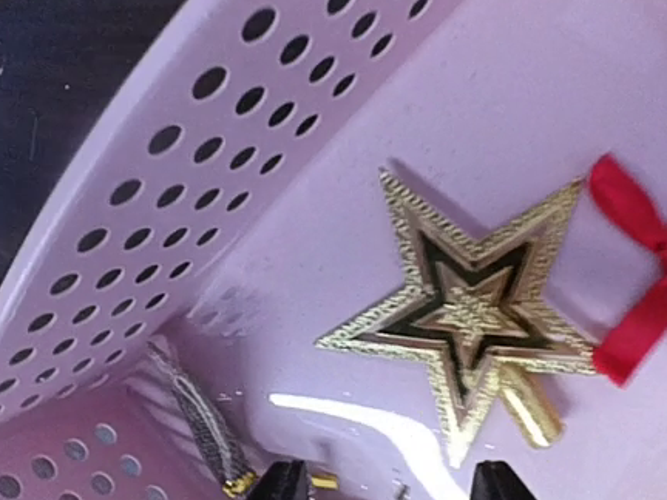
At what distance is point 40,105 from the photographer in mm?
206

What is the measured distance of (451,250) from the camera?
5.92 inches

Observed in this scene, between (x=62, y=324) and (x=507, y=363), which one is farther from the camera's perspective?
(x=507, y=363)

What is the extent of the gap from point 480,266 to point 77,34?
189mm

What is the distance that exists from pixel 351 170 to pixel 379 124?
0.016 metres

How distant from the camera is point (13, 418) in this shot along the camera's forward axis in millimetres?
140

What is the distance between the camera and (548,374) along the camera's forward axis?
0.143m

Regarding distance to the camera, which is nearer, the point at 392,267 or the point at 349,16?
the point at 349,16

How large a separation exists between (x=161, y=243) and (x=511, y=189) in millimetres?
98

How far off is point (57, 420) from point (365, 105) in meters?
0.146

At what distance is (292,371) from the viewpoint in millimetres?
170

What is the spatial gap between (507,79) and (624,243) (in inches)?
2.31

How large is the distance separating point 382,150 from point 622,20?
8.4cm

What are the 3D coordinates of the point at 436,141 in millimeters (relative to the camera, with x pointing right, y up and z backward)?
(30, 32, -149)

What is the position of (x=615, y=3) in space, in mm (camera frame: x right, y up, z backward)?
(83, 72, -127)

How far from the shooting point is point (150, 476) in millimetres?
171

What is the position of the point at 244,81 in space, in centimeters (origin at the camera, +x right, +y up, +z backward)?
(-1.9, 3.4, -10.3)

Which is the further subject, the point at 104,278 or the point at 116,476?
the point at 116,476

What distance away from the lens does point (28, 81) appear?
0.209 m

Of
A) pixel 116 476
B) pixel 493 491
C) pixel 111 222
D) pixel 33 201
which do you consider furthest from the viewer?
pixel 33 201

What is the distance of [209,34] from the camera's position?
0.084 metres

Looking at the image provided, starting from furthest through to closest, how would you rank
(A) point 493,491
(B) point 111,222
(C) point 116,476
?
(C) point 116,476 > (B) point 111,222 > (A) point 493,491

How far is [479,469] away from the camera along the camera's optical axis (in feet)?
0.290
